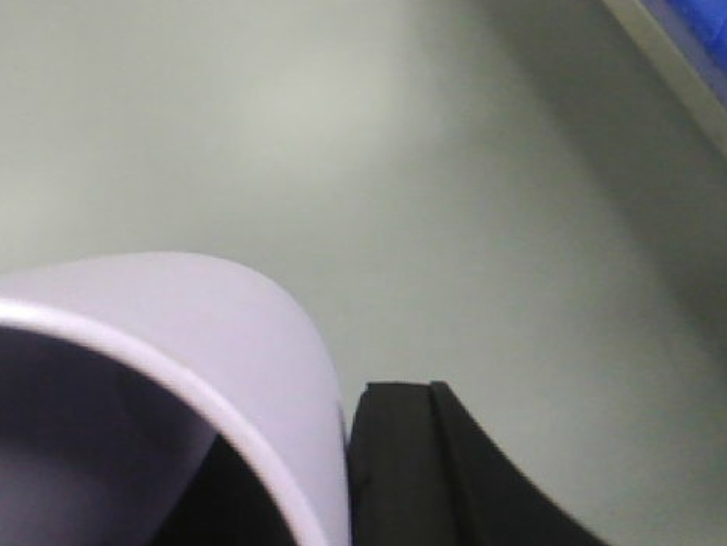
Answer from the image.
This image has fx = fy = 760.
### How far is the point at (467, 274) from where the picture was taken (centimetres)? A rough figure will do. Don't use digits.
one hundred thirty-four centimetres

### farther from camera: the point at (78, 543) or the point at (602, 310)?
the point at (602, 310)

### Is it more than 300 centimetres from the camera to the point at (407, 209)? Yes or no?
no

